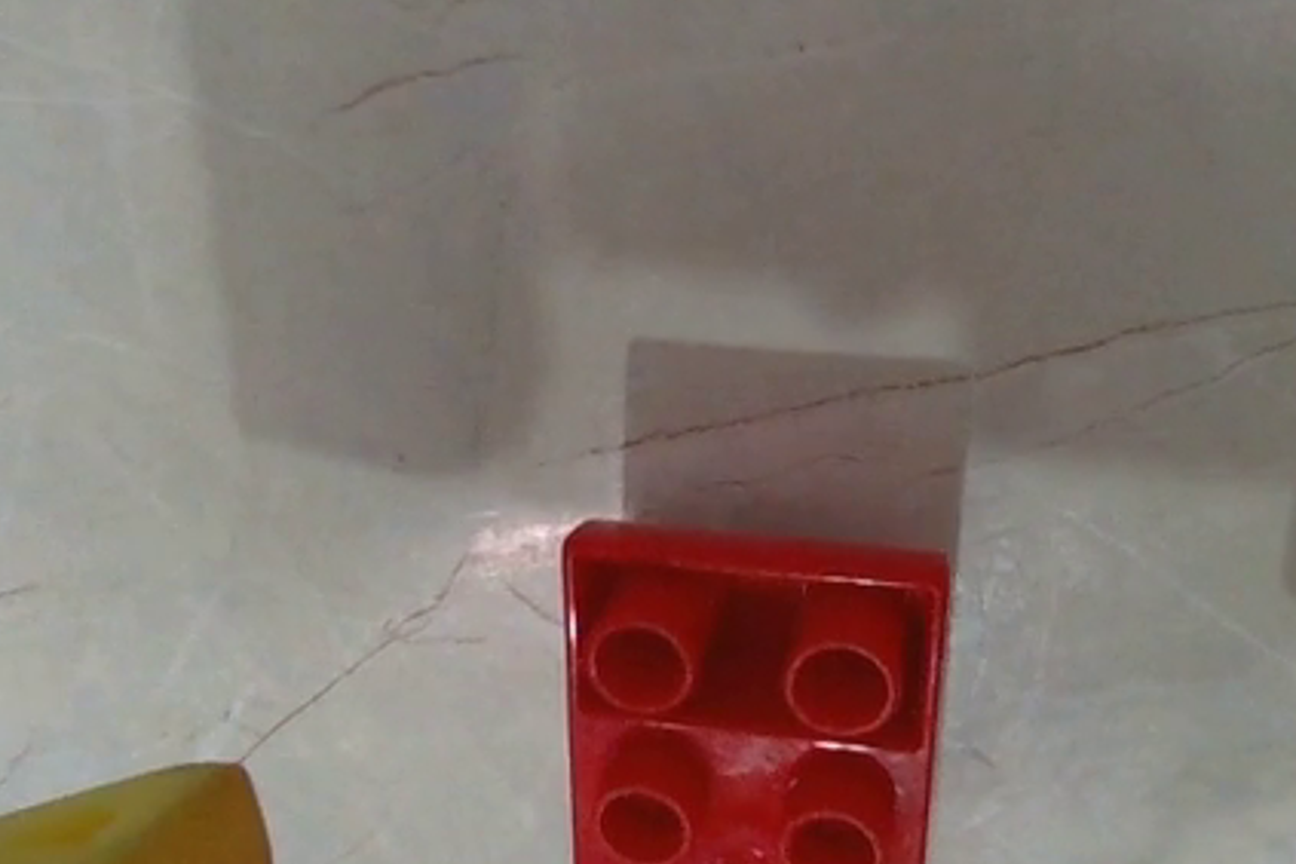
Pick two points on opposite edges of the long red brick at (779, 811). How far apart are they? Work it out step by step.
Real size ~ 3.1 cm
Opposite edges: (574, 811), (926, 811)
Size in the image = 926 - 574 = 352 px
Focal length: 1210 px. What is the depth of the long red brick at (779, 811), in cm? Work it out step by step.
Depth = focal length * real size / size in the image = 1210 * 3.1 / 352 = 10.7 cm
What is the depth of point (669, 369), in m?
0.112
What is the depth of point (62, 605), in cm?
13.2
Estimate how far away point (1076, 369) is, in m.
0.106
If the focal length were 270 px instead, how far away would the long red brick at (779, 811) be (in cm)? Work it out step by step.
Depth = focal length * real size / size in the image = 270 * 3.1 / 352 = 2.4 cm
